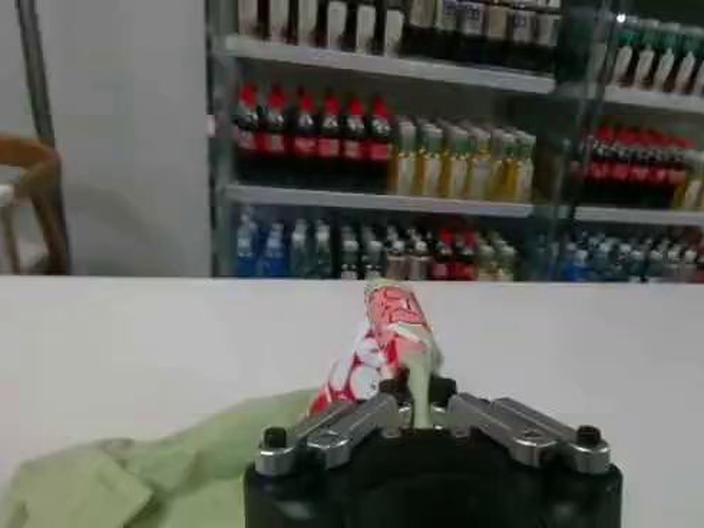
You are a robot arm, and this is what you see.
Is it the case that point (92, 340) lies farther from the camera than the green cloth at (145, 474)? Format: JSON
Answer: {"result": true}
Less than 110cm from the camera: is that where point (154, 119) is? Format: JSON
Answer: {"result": false}
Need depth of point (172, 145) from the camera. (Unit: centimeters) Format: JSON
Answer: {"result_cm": 175.5}
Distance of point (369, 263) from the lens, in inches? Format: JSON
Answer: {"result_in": 55.8}
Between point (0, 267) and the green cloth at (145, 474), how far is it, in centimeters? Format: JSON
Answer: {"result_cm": 77.7}
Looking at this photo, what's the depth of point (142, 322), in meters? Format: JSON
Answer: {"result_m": 0.494}
